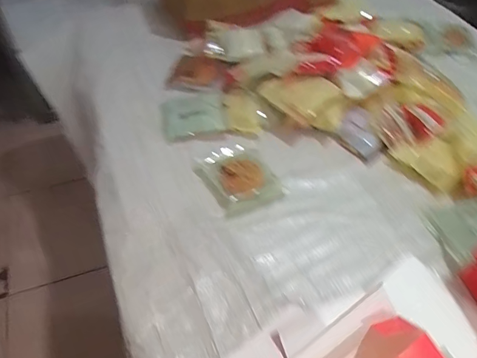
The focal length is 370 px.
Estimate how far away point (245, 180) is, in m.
0.598
